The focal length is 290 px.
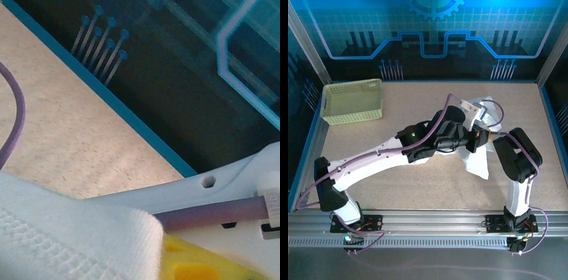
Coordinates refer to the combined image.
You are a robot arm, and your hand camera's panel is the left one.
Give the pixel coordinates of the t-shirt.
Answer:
(22, 239)

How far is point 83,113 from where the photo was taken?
22.86 inches

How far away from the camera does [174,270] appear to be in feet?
0.223

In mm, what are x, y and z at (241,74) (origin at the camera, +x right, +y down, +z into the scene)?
(178, -115, 495)

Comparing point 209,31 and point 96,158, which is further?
point 96,158

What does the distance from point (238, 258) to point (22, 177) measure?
416mm

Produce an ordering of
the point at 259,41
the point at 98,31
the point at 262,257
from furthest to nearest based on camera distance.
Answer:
1. the point at 98,31
2. the point at 259,41
3. the point at 262,257

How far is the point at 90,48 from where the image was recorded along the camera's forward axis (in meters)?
0.638

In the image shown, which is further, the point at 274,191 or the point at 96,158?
the point at 96,158

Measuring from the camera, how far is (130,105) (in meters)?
0.659

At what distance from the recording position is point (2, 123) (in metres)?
0.481

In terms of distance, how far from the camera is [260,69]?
475mm

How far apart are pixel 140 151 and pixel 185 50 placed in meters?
0.217

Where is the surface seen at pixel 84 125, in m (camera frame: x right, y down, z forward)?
(-0.108, -0.028, 0.563)

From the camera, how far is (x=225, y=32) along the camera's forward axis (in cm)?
47.6

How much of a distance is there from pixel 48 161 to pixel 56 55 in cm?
27.5

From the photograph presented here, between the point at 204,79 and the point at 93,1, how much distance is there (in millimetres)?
275

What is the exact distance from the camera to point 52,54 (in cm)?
63.5
